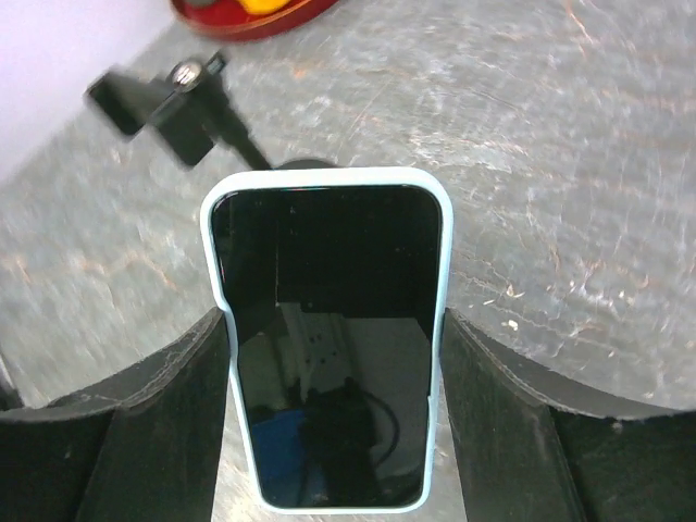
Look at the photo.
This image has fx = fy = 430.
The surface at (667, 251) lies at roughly 29 centimetres from the camera.
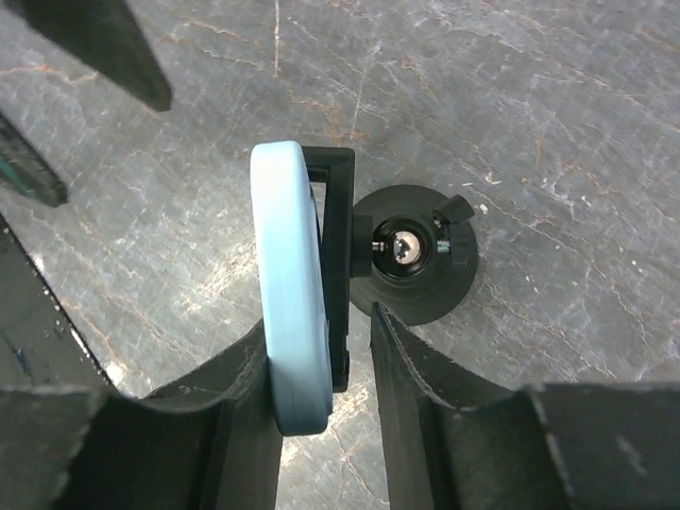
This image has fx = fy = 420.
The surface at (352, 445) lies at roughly 34 centimetres from the camera.
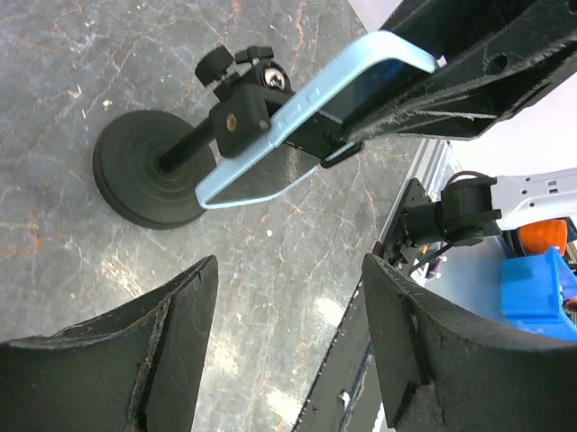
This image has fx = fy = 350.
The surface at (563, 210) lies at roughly 42 centimetres from the camera.
